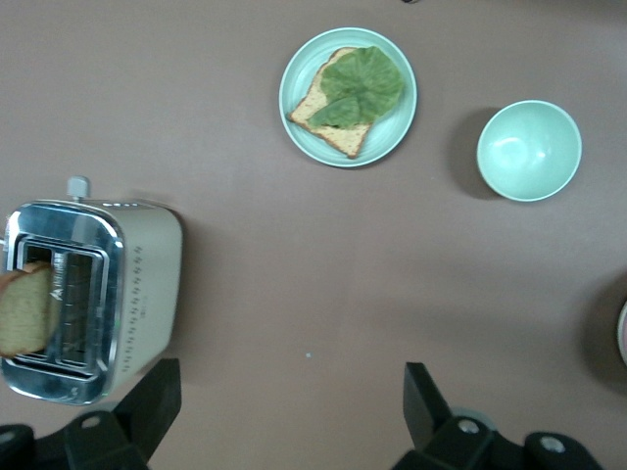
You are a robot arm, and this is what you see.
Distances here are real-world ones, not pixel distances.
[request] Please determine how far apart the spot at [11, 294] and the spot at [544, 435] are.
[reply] 51.3 cm
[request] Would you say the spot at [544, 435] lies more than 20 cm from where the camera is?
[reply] nope
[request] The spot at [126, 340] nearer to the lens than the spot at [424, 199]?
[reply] yep
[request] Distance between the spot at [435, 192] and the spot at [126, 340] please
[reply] 47.5 cm
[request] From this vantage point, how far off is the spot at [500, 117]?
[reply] 51.8 cm
